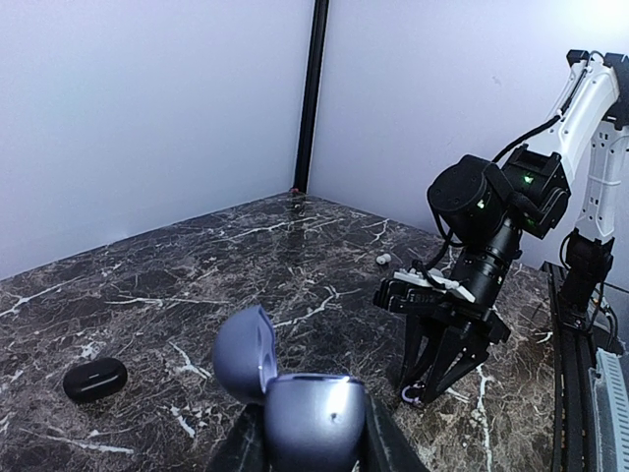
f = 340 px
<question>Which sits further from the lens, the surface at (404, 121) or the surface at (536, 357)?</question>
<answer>The surface at (404, 121).</answer>
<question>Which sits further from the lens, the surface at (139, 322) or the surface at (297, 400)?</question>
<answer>The surface at (139, 322).</answer>
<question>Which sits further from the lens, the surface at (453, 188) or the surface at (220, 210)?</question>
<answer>The surface at (220, 210).</answer>
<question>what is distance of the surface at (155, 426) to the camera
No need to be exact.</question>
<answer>24 centimeters.</answer>
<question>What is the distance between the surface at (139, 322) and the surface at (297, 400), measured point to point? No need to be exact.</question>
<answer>36 centimeters.</answer>
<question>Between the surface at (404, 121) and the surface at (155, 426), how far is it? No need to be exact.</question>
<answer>82 centimeters.</answer>
